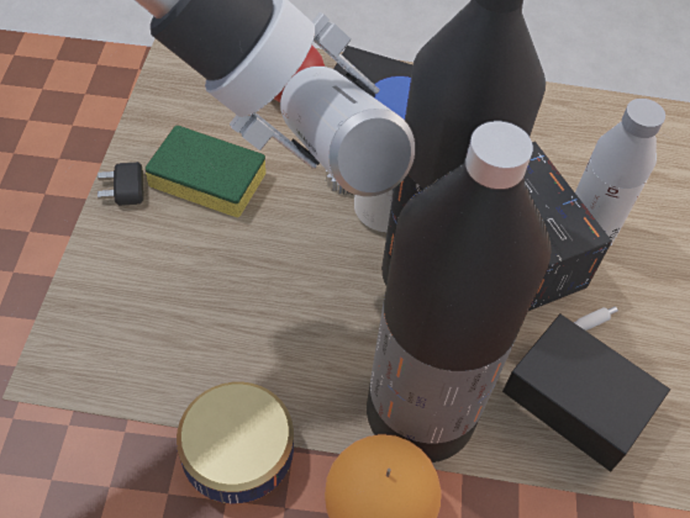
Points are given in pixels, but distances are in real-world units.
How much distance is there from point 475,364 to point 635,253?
323mm

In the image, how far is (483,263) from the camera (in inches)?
16.98

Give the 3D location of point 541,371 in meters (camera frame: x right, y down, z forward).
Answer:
(0.152, 0.087, 0.642)

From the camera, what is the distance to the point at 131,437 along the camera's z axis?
63.6cm

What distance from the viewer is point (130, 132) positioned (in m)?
0.81

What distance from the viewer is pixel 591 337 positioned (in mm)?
661

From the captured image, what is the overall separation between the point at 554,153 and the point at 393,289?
0.40 meters

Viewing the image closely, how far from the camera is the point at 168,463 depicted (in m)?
0.63

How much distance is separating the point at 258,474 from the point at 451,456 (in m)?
0.15

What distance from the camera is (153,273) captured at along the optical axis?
72.0 centimetres

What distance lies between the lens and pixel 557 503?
0.62 m

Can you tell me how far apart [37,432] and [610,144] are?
500mm

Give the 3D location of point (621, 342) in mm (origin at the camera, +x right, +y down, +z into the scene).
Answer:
(235, 71, 704)

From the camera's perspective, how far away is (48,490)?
0.61m

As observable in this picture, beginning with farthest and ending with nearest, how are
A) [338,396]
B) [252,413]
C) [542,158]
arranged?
[542,158]
[338,396]
[252,413]

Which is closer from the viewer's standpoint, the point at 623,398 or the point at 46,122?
the point at 623,398

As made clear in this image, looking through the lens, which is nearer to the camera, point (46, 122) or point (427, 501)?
point (427, 501)
